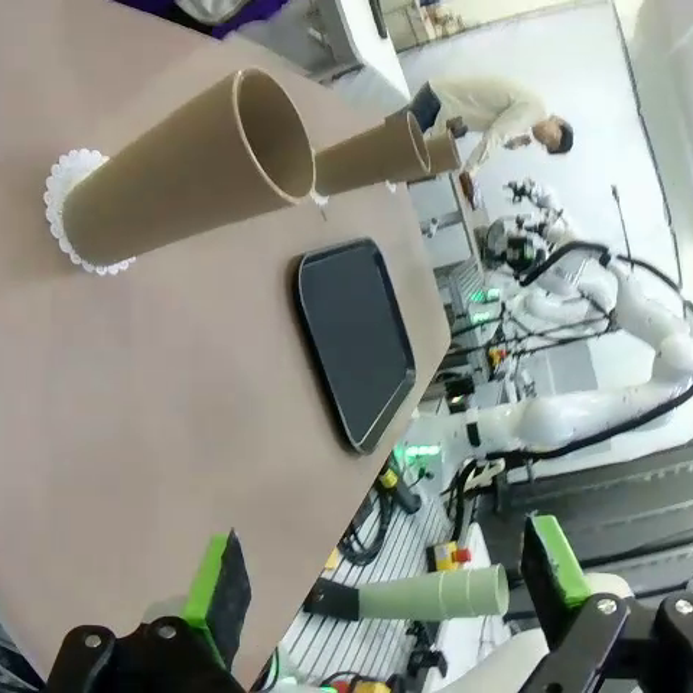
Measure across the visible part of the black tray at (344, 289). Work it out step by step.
True size ≈ 26.1 cm
Edges: (329, 248), (385, 427)
Size in pixels = √((385 − 329)² + (427 − 248)²) = 188 px
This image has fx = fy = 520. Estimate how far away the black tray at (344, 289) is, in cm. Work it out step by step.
Depth = focal length × true size ÷ size in pixels = 520 × 26.1 ÷ 188 = 72.2 cm
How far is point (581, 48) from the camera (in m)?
2.991
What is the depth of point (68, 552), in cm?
24.4
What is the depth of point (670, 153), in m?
3.372
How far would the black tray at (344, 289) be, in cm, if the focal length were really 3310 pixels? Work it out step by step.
Depth = focal length × true size ÷ size in pixels = 3310 × 26.1 ÷ 188 = 459.5 cm
